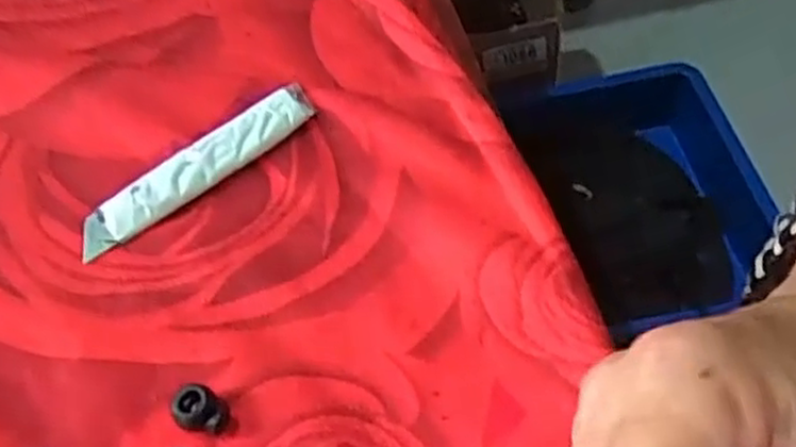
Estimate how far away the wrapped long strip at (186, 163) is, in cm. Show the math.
Edge pixels: (82, 245), (307, 97)
Real size ≈ 11.0 cm
Size in the image = √((307 - 82)² + (245 - 97)²) = 269 px
Focal length ≈ 810 px
Depth = focal length × real size / size in the image = 810 × 11.0 / 269 = 33.1 cm
